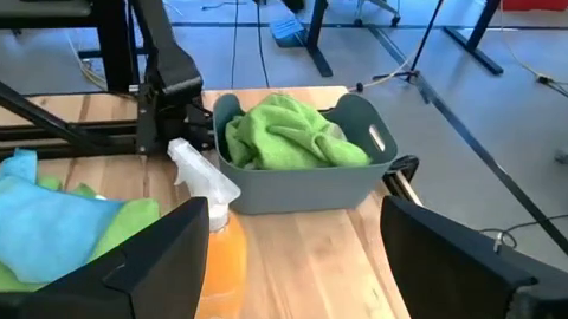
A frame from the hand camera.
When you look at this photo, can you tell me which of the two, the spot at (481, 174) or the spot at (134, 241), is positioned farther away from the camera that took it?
the spot at (481, 174)
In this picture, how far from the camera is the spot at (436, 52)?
3223 millimetres
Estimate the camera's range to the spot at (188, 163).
326 millimetres
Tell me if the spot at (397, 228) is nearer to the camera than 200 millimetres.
yes
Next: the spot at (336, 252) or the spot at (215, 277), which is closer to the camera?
the spot at (215, 277)
